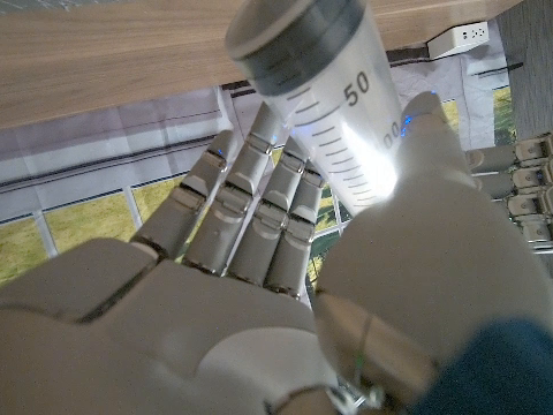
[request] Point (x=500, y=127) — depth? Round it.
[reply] It's roughly 0.75 m from the lens.
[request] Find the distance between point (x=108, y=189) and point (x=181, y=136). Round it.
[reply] That's roughly 0.15 m.
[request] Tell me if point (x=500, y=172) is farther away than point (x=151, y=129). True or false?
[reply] false
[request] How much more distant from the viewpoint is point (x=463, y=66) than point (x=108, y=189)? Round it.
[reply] Estimated 0.28 m.
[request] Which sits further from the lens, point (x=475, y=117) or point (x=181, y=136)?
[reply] Point (x=475, y=117) is more distant.
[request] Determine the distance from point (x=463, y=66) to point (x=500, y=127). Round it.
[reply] Roughly 0.20 m.
